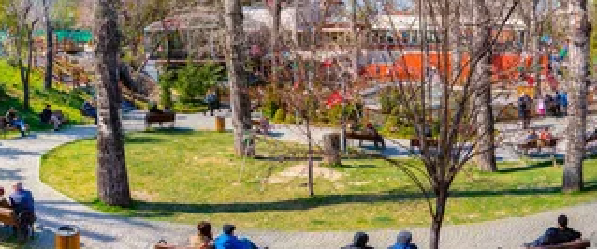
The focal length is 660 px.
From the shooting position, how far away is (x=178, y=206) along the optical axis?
12734 millimetres

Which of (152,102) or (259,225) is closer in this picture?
(259,225)

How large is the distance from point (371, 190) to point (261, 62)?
17605mm

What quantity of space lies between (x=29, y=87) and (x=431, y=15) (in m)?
23.1

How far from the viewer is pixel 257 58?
31.8 m

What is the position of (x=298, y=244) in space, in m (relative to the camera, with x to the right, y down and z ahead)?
(0.01, 1.85, 10.36)

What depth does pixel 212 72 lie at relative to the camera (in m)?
29.9

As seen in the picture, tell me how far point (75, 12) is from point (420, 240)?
182 feet

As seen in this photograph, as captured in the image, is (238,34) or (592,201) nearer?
(592,201)

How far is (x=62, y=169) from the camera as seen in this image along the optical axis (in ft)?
51.9

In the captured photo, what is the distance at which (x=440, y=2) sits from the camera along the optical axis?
21.3ft

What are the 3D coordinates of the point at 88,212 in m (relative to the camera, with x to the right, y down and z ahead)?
(-3.74, 1.57, 12.14)

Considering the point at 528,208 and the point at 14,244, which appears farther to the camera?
the point at 528,208

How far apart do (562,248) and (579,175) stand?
5243 mm

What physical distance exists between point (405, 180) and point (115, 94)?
650cm

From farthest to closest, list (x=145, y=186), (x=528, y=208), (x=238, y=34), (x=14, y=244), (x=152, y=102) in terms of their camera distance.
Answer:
(x=152, y=102) → (x=238, y=34) → (x=145, y=186) → (x=528, y=208) → (x=14, y=244)

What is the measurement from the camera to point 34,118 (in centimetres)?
2378

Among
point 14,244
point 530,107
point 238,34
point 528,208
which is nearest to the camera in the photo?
point 14,244

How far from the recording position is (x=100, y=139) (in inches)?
493

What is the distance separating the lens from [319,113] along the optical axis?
21763 millimetres

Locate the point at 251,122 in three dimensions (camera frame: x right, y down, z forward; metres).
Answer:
(-1.27, -0.06, 18.24)

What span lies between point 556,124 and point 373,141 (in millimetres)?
9585

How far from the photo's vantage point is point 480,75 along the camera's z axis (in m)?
7.47
